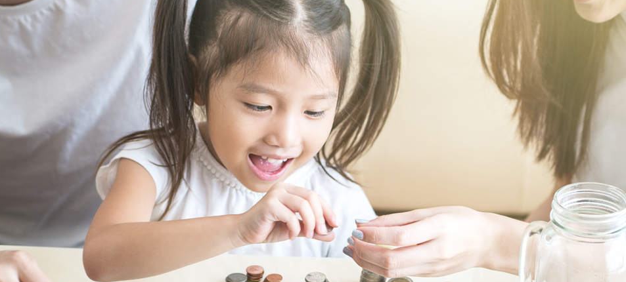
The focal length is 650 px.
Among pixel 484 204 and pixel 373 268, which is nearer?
pixel 373 268

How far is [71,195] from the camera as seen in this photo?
1.56 m

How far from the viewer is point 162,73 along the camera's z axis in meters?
1.16

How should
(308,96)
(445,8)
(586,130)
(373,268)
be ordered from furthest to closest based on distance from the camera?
(445,8)
(586,130)
(308,96)
(373,268)

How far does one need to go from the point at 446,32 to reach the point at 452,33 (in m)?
0.02

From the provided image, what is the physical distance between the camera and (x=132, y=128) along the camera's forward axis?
5.02 feet

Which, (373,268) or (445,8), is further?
(445,8)

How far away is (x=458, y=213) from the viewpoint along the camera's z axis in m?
0.89

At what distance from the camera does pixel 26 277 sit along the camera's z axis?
32.9 inches

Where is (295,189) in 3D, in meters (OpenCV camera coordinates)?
(-0.02, 0.07, 0.89)

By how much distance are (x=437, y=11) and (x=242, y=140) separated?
1.43 metres

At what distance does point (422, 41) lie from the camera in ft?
7.66

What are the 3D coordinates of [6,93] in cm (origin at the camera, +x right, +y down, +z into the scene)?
(-68, -11, 148)

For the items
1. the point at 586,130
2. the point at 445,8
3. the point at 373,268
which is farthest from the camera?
the point at 445,8

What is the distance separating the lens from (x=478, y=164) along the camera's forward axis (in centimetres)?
252

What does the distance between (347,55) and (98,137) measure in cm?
68

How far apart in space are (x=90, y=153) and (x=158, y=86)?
1.46 ft

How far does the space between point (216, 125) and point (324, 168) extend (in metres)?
0.34

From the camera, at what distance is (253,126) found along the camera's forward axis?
106cm

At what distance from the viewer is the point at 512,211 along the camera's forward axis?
260 centimetres

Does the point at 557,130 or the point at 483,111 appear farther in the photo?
the point at 483,111

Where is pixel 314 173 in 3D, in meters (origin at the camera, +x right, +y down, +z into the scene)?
(0.00, 0.07, 1.37)

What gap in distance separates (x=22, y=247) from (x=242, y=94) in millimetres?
444
